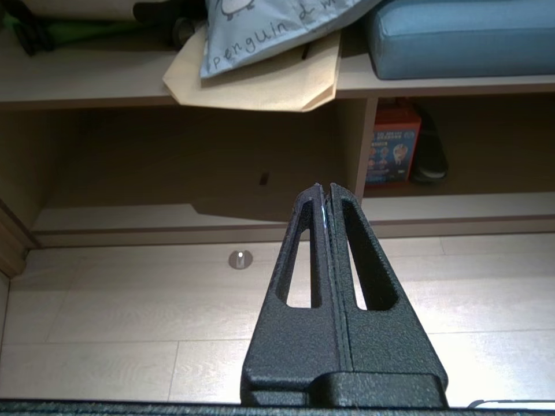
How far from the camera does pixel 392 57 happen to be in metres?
0.605

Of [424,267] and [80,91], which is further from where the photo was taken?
[424,267]

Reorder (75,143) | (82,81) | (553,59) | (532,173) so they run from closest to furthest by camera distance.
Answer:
1. (553,59)
2. (82,81)
3. (532,173)
4. (75,143)

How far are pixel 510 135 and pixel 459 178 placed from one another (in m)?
0.244

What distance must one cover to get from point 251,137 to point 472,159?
0.605 meters

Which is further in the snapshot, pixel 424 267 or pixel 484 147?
pixel 484 147

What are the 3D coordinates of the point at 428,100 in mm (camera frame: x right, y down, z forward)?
(460, -330, 1137)

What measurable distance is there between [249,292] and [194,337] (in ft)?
0.495

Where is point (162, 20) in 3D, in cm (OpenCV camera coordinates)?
(-20.7, -34.0, 69.4)

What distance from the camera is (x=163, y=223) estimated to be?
91.7 cm

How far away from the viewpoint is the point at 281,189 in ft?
3.152

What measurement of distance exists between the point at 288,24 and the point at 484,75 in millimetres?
339

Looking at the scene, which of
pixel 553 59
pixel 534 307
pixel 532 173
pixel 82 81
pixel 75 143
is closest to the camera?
pixel 553 59

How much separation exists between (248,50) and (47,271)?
0.726m

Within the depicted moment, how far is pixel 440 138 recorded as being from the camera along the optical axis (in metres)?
1.033

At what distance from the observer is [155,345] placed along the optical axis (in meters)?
0.797

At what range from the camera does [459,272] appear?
2.813ft

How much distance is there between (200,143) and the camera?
3.567 feet

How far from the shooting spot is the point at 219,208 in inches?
36.83

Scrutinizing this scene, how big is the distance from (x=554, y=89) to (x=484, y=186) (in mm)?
340

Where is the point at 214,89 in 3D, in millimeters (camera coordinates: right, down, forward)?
(-104, -198, 633)

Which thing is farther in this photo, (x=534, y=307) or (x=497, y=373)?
(x=534, y=307)

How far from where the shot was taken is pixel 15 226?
90.6 cm
